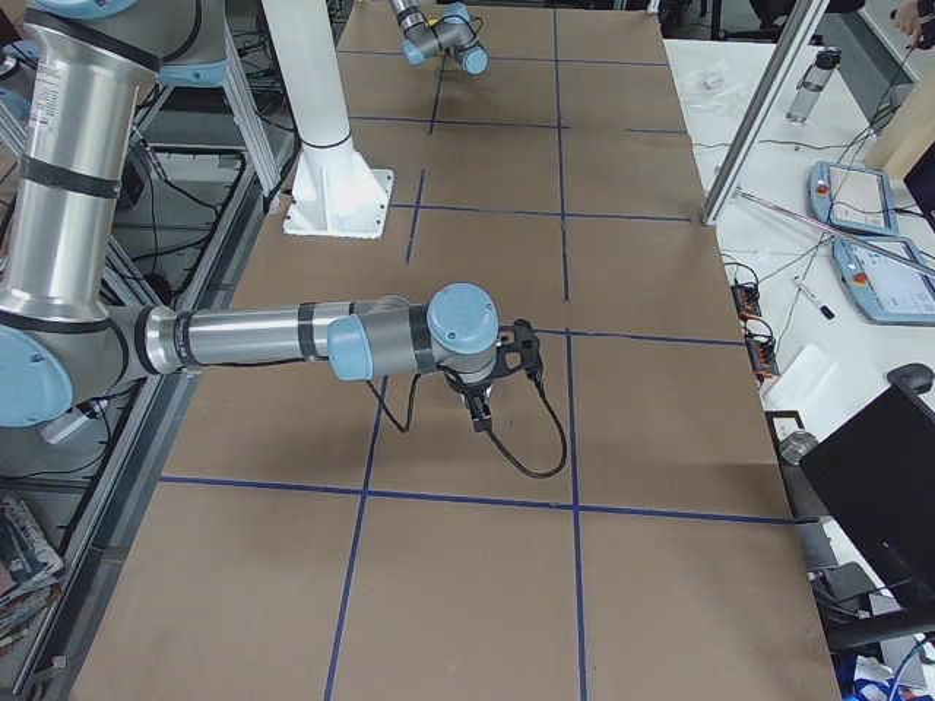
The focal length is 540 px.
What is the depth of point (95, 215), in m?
0.58
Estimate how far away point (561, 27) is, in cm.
208.5
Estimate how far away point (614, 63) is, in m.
1.93
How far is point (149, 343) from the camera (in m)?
0.71
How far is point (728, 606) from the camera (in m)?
0.91
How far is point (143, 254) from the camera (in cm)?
237.0
